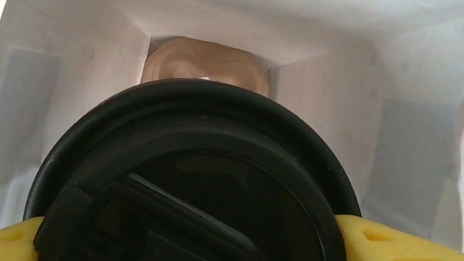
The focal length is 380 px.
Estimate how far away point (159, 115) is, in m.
0.091
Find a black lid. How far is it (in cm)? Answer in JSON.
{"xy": [192, 201], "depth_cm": 8.2}
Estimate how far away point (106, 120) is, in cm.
9.2
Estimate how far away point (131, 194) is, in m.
0.078
